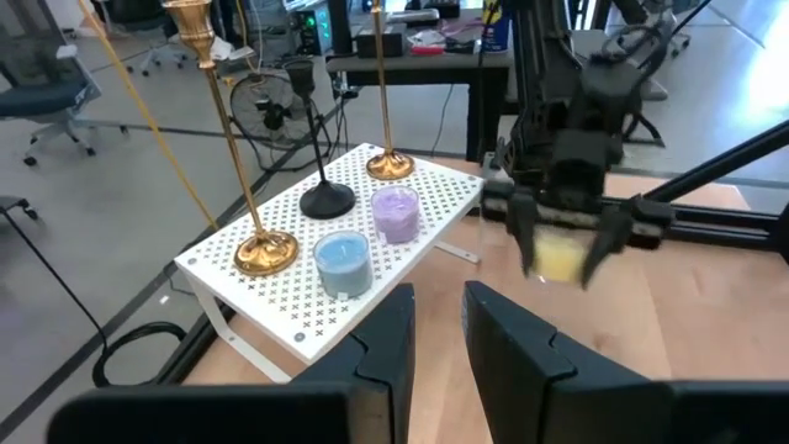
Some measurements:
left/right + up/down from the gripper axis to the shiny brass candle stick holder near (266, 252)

left: 14.6 centimeters, then down: 11.0 centimeters

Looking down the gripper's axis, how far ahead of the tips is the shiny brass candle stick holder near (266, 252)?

around 27.9 centimeters

